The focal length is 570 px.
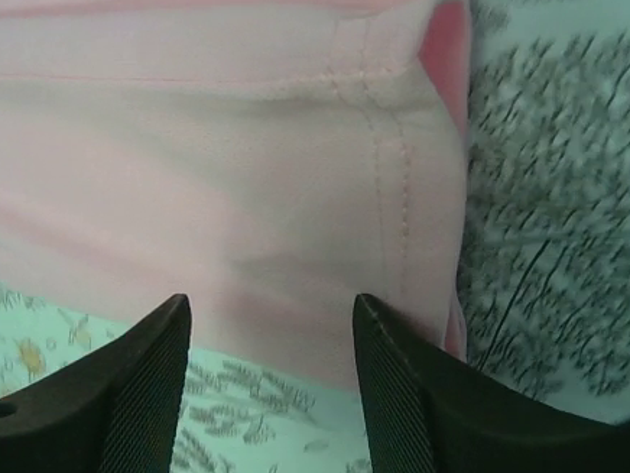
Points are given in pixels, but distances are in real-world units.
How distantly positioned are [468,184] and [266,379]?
0.10 metres

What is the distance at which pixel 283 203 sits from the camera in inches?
5.89

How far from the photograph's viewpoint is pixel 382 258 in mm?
143

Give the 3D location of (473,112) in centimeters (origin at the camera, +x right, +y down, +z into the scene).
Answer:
(3.3, -2.6, 12.0)

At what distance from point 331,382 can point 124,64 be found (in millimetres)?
109

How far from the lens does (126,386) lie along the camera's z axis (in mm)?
85

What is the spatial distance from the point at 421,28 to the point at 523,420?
0.07 meters

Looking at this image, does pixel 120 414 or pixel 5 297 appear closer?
pixel 120 414

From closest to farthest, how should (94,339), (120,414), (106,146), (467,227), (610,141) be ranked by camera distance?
(120,414)
(610,141)
(467,227)
(106,146)
(94,339)

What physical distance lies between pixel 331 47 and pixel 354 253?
2.02 inches

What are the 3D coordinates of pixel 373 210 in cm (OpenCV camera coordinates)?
(1.4, -0.6, 13.8)

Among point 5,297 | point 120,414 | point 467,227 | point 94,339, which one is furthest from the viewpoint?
point 5,297

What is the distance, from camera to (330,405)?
0.17m

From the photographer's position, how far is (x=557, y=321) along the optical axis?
0.13m

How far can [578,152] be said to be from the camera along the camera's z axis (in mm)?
114

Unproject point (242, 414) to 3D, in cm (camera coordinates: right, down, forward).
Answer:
(-2.6, 6.2, 19.7)

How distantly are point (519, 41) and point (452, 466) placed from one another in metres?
0.08

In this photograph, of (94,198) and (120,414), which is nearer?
(120,414)

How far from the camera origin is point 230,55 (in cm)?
13.7

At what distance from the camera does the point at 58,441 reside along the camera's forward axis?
0.06 m

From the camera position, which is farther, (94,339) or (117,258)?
(94,339)

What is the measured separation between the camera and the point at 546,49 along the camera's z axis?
11.0 centimetres

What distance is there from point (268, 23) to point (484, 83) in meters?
0.05
